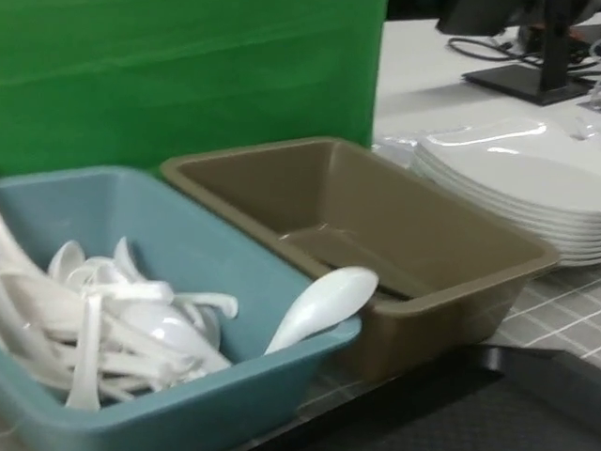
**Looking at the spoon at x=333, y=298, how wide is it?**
3.2 centimetres

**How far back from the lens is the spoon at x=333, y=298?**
56.0 centimetres

